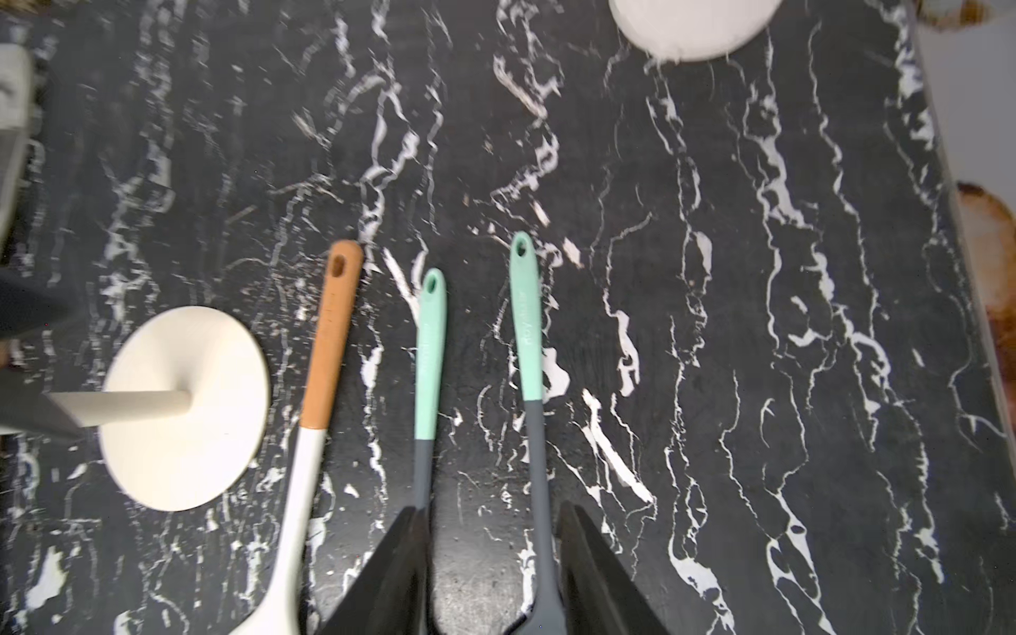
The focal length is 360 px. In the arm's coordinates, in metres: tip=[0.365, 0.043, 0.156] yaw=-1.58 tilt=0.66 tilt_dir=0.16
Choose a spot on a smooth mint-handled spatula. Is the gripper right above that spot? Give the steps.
Smooth mint-handled spatula: pixel (552, 609)
Spot straight below the gripper: (521, 447)
Offset right in the image ≈ 0.018 m
Offset up in the image ≈ -0.084 m
Image right, in the arm's axes = (cos(yaw), sin(yaw)) = (cos(-1.58), sin(-1.58)) = (-0.009, -1.000)
Image up, in the arm's axes = (-sin(yaw), cos(yaw)) = (1.000, -0.009)
Move = offset right * image right + offset up * image up = 0.018 * (-0.009, -1.000) + (-0.084) * (1.000, -0.009) = (-0.084, -0.017) m
Goal = tip + move = (0.365, 0.043) + (-0.084, -0.017) = (0.281, 0.026) m
Distance to move = sqrt((-0.084)^2 + (-0.017)^2) = 0.086 m
Lined up (within 0.02 m)? 0.086 >= 0.02, so no
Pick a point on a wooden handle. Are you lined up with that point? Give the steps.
Wooden handle: pixel (344, 256)
Spot straight below the gripper: (521, 447)
Offset right in the image ≈ -0.124 m
Offset up in the image ≈ 0.119 m
Image right, in the arm's axes = (cos(yaw), sin(yaw)) = (cos(-1.58), sin(-1.58)) = (-0.009, -1.000)
Image up, in the arm's axes = (-sin(yaw), cos(yaw)) = (1.000, -0.009)
Move = offset right * image right + offset up * image up = -0.124 * (-0.009, -1.000) + 0.119 * (1.000, -0.009) = (0.120, 0.123) m
Goal = tip + move = (0.365, 0.043) + (0.120, 0.123) = (0.485, 0.166) m
Distance to move = sqrt(0.120^2 + 0.123^2) = 0.172 m
Lined up (within 0.02 m)? 0.172 >= 0.02, so no
